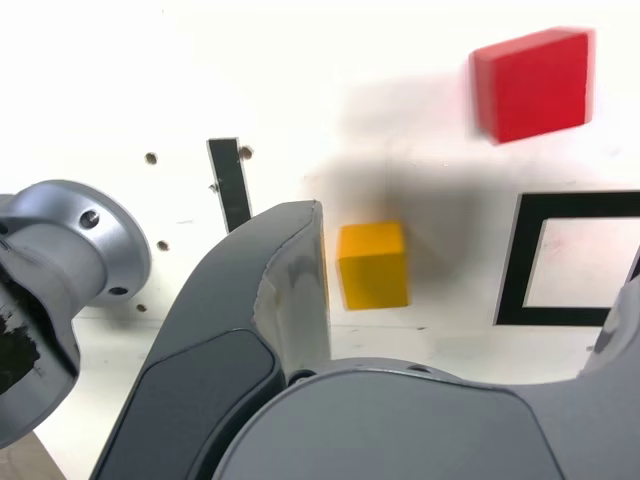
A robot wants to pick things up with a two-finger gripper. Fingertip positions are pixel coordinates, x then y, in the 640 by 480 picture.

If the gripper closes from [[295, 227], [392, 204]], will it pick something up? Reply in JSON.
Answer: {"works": false, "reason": "slips"}

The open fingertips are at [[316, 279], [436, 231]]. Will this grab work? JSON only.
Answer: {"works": true}

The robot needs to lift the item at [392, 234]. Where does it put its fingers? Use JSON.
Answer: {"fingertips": [[326, 260], [421, 250]]}

